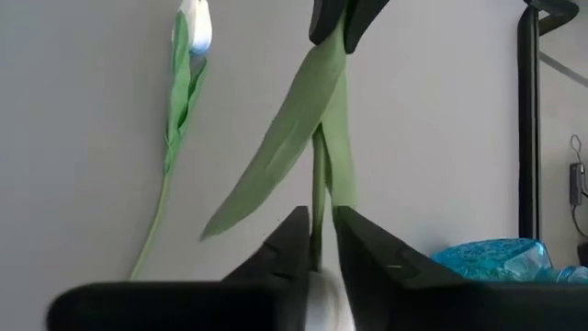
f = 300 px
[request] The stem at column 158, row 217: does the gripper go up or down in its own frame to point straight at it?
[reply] Down.
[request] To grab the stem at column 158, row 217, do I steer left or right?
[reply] Left.
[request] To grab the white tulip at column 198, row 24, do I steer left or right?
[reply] Left.
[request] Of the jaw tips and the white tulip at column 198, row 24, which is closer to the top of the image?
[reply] The white tulip at column 198, row 24.
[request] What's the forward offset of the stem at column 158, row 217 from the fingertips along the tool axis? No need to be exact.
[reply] 0.11 m.
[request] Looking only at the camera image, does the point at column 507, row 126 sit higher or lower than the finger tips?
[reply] Higher.
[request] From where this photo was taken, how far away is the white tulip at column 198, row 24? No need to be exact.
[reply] 0.23 m.
